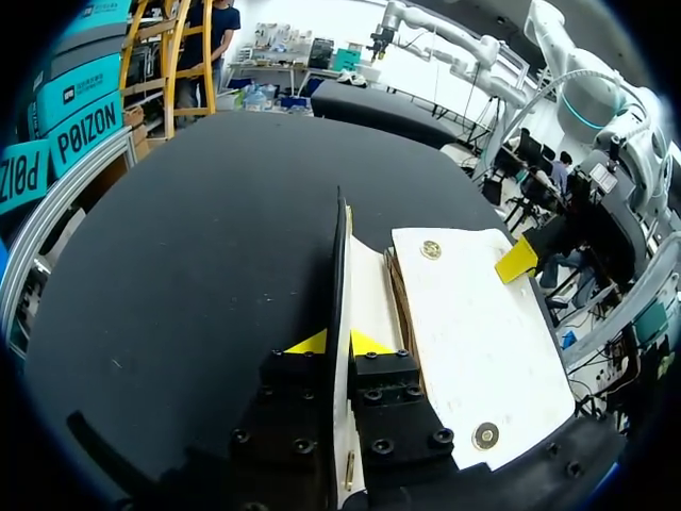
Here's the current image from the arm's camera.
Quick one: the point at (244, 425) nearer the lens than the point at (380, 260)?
yes
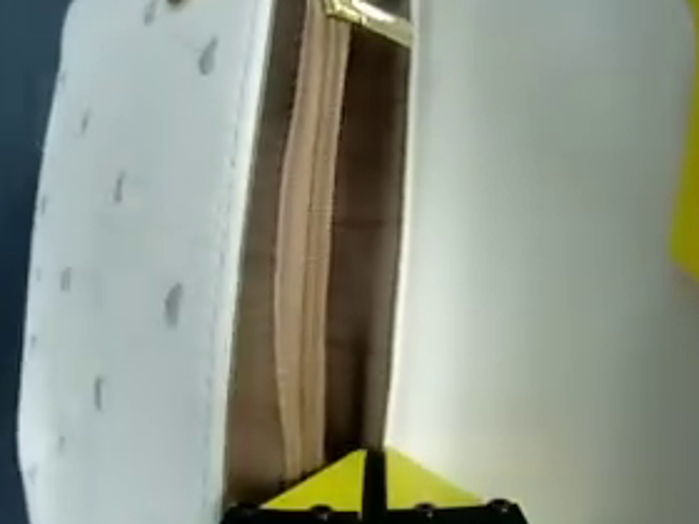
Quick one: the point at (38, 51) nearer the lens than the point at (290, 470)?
no
